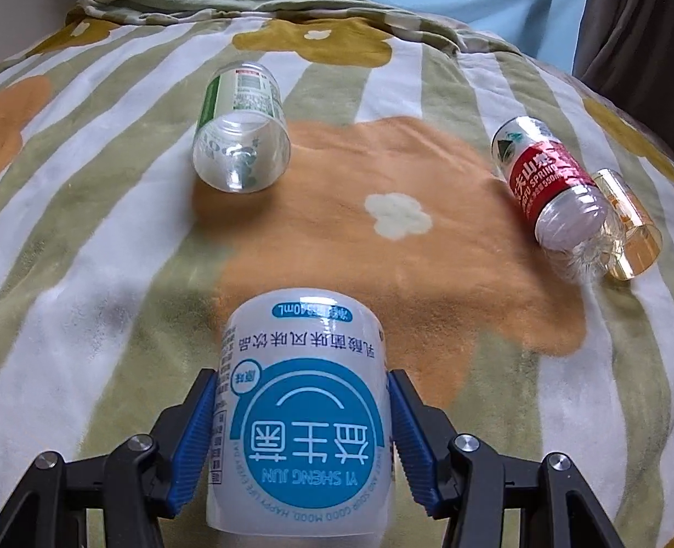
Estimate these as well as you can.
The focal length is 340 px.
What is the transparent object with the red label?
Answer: A plastic bottle
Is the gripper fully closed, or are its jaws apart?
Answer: Its jaws are apart
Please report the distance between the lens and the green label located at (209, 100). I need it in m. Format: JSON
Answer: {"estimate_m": 0.192}
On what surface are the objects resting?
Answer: The objects are resting on a striped fabric with a floral pattern.
